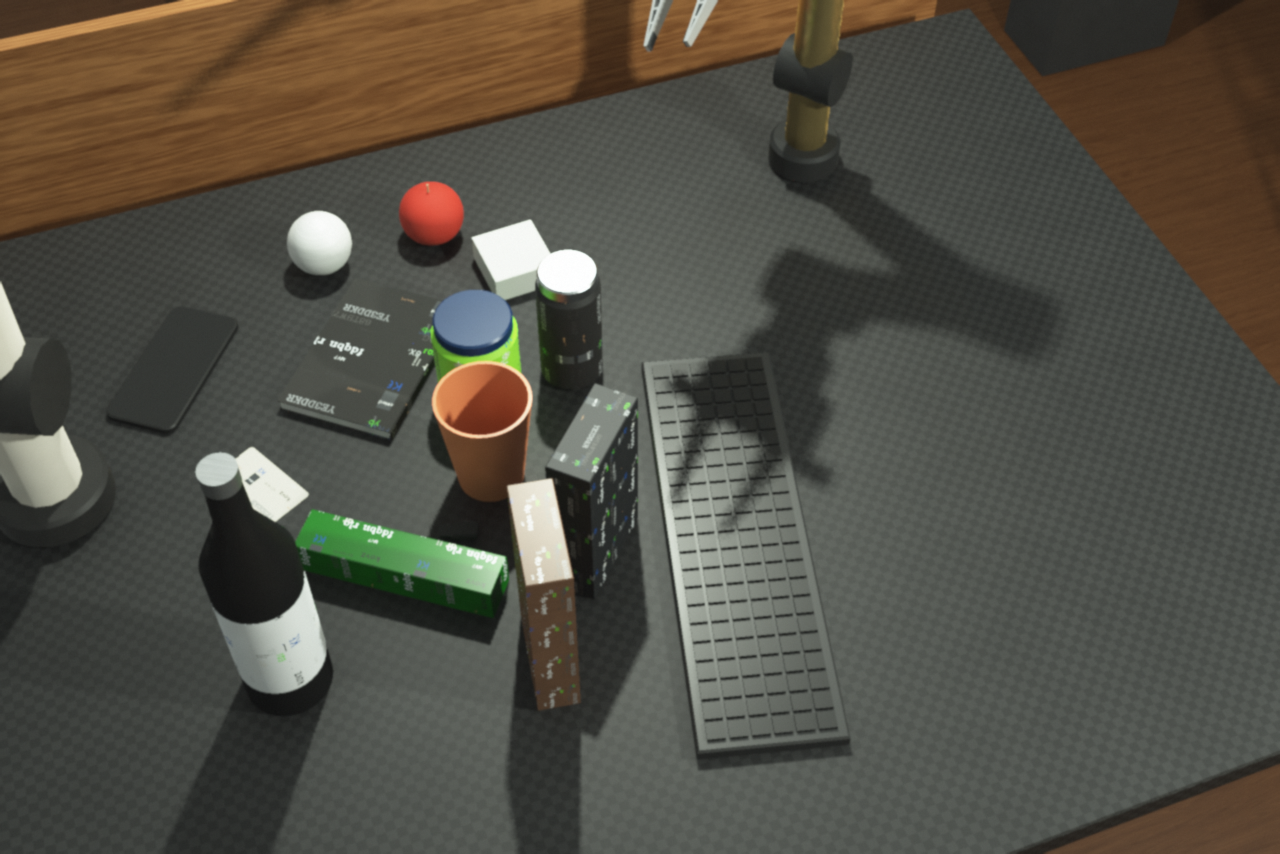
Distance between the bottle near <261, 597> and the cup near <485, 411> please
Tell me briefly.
Approximately 0.35 metres.
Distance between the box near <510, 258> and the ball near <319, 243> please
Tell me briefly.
Approximately 0.20 metres.
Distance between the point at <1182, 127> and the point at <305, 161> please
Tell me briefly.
Approximately 1.88 metres.
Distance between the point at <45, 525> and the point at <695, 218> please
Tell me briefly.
Approximately 0.74 metres.
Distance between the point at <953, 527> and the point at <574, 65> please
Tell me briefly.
Approximately 0.80 metres.
